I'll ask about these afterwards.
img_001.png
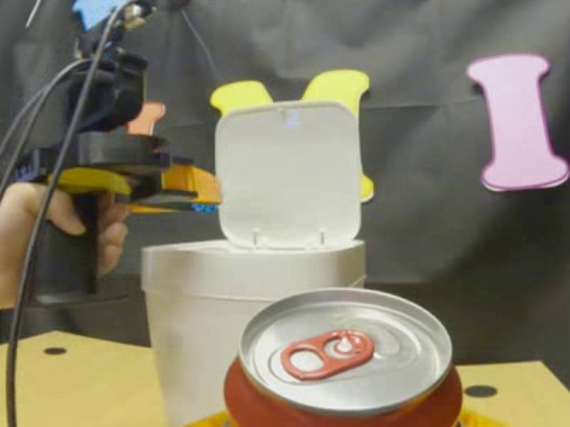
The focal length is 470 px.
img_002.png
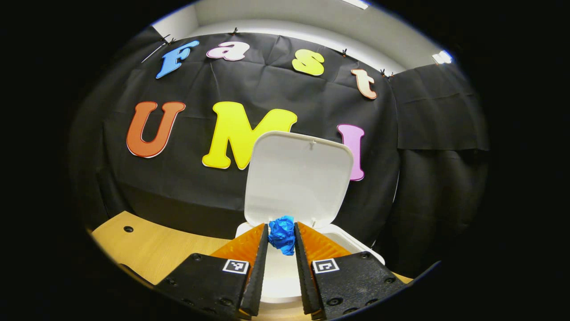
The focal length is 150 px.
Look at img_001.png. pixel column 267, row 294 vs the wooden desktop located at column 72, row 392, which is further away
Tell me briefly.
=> Looks like the wooden desktop located at column 72, row 392.
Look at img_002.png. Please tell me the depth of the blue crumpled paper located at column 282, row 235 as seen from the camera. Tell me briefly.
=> Looks like 12.3 cm.
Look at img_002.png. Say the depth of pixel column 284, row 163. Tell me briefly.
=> Roughly 22.3 cm.
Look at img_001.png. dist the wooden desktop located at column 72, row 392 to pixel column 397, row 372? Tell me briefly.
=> About 76.7 cm apart.
